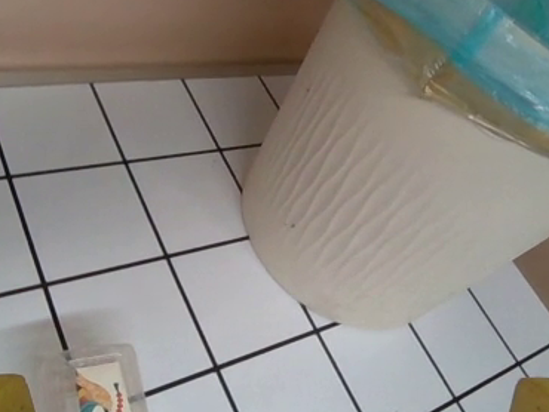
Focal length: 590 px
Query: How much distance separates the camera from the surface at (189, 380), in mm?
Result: about 430 mm
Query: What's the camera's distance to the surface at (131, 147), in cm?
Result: about 53.3 cm
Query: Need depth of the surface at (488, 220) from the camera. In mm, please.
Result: about 376 mm
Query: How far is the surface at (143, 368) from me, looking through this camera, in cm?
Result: about 42.1 cm
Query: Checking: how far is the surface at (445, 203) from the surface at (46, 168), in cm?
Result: about 31.8 cm
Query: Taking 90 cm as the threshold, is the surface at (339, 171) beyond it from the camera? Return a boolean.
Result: false
